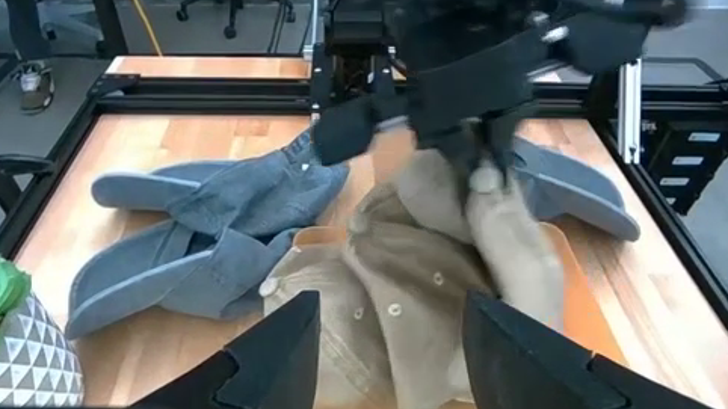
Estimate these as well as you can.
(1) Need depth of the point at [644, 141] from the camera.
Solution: 79.2cm
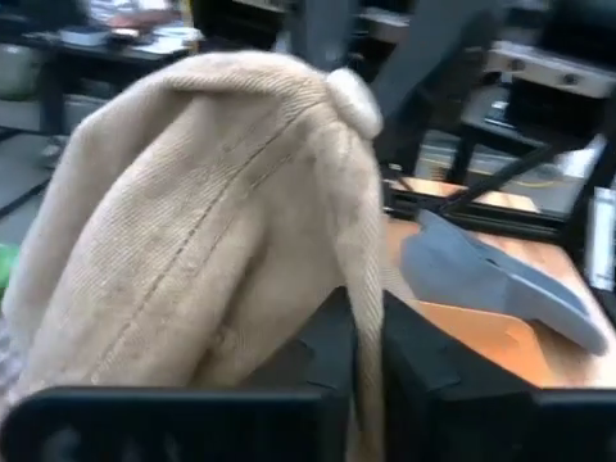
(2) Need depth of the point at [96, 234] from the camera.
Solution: 10.5cm
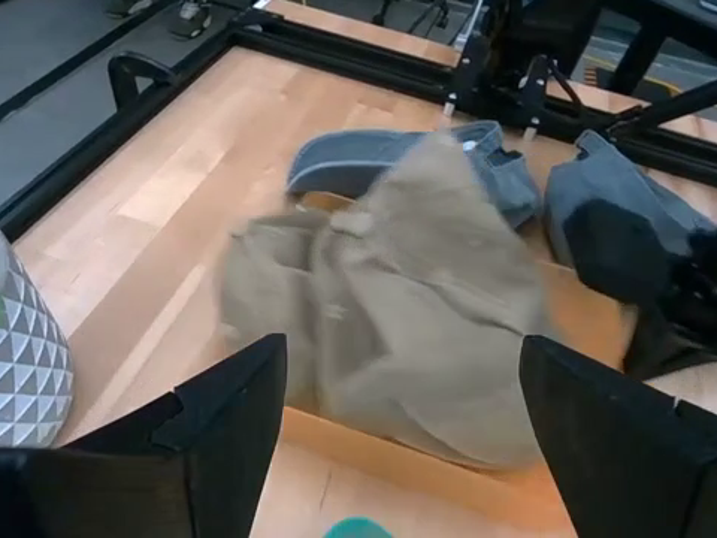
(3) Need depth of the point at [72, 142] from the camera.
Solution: 173.0cm
